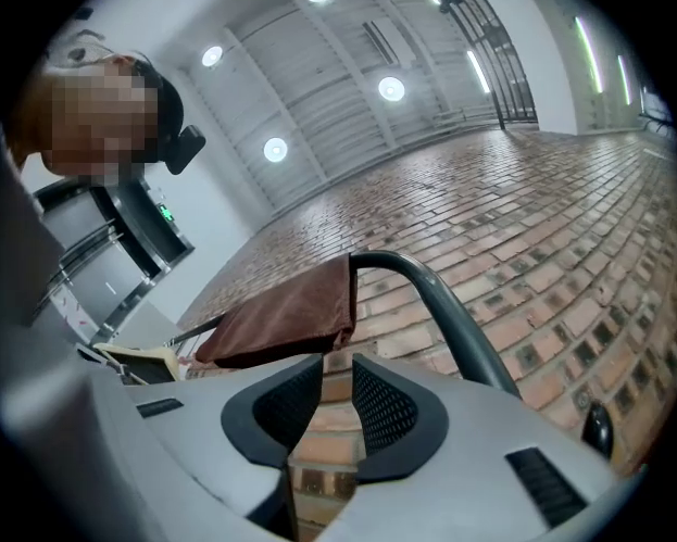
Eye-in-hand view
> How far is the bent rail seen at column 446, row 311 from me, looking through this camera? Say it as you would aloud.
eleven centimetres
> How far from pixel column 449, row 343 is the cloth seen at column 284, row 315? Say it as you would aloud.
eighteen centimetres
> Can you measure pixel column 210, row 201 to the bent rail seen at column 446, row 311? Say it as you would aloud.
four hundred two centimetres
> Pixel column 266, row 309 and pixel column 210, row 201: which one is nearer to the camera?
pixel column 266, row 309
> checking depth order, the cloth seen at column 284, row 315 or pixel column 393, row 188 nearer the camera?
the cloth seen at column 284, row 315
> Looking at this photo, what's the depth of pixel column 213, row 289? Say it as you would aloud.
one hundred fifty-eight centimetres
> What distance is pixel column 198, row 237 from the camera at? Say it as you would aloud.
two hundred twenty-eight centimetres
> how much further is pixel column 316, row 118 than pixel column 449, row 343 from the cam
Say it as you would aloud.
three hundred six centimetres
